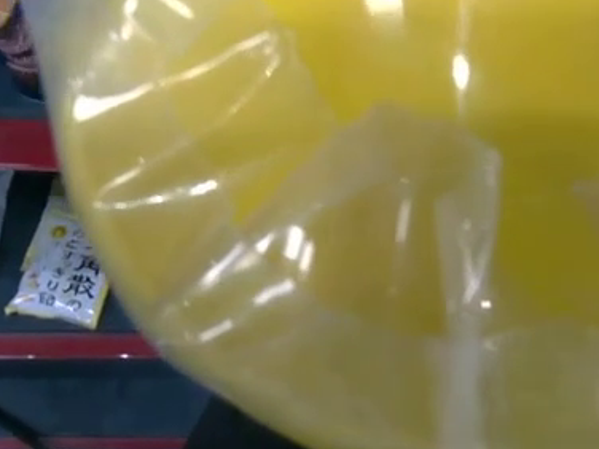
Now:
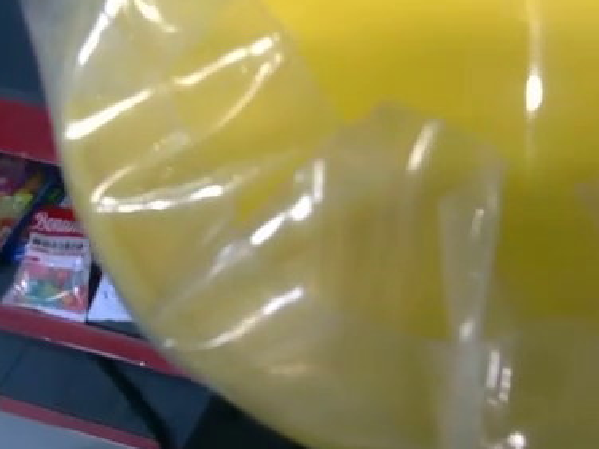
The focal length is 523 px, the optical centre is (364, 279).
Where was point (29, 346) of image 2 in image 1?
out of view
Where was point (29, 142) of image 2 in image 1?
out of view
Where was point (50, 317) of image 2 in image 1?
out of view
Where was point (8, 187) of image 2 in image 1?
out of view
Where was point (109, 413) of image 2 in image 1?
out of view
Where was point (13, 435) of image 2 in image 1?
out of view
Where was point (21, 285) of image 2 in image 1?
out of view
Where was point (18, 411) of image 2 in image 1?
out of view
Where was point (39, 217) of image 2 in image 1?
out of view
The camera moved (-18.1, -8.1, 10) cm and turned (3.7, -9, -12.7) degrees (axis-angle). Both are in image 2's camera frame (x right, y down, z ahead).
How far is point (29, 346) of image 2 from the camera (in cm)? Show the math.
Match in image 1: out of view, so can't triangulate
Depth by eye ≈ 113.5 cm
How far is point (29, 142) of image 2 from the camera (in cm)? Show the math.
Match in image 1: out of view, so can't triangulate
Depth by eye ≈ 38.6 cm
